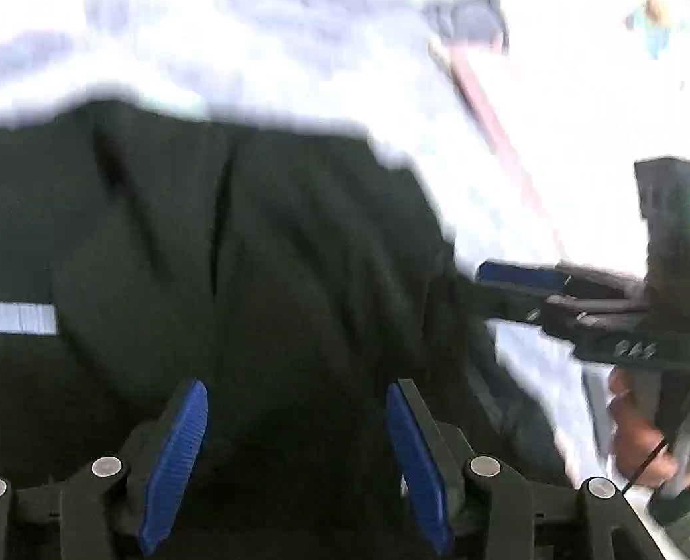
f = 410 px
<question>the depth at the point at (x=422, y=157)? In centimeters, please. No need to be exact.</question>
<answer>Maybe 58 centimeters.</answer>
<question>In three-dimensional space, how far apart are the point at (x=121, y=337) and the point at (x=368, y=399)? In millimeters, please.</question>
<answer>Estimated: 184 millimeters.</answer>
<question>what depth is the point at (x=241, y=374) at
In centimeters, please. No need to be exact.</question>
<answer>I'd estimate 26 centimeters.</answer>
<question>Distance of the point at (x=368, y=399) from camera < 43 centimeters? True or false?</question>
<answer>True.</answer>
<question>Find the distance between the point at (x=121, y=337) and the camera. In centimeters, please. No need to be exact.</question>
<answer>The camera is 22 centimeters from the point at (x=121, y=337).</answer>
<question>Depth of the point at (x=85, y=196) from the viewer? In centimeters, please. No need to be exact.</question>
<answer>Close to 25 centimeters.</answer>
